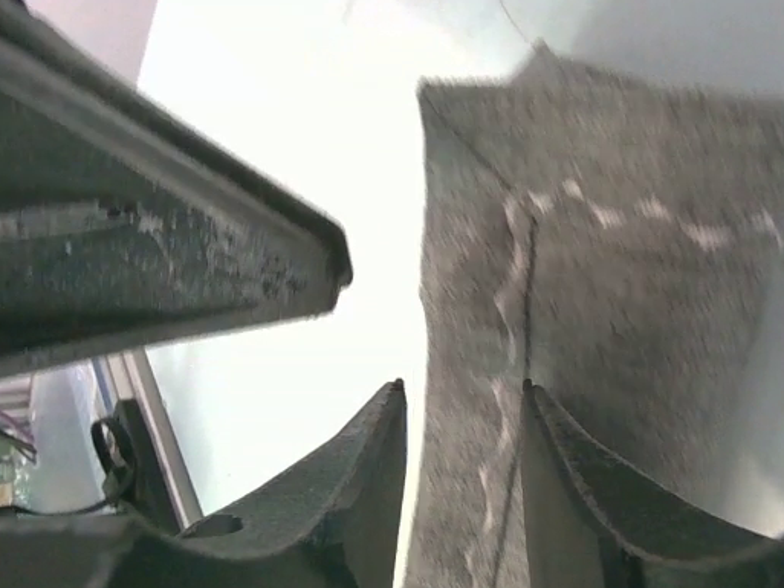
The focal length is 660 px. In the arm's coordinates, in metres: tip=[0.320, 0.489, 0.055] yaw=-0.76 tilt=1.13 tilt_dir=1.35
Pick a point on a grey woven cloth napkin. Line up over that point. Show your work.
Grey woven cloth napkin: at (613, 182)
Spot straight below the gripper: (488, 392)
Offset right in the image ≈ 0.041 m
Offset up in the image ≈ 0.042 m
Image right, in the arm's axes = (cos(yaw), sin(yaw)) = (cos(-0.76), sin(-0.76)) = (0.725, -0.689)
Image up, in the arm's axes = (-sin(yaw), cos(yaw)) = (0.689, 0.725)
Move = offset right * image right + offset up * image up = 0.041 * (0.725, -0.689) + 0.042 * (0.689, 0.725) = (0.059, 0.002) m
New position = tip + move = (0.320, 0.489) + (0.059, 0.002) = (0.379, 0.491) m
Distance to move = sqrt(0.059^2 + 0.002^2) = 0.059 m
Already lined up (within 0.02 m)? 0.059 >= 0.02, so no
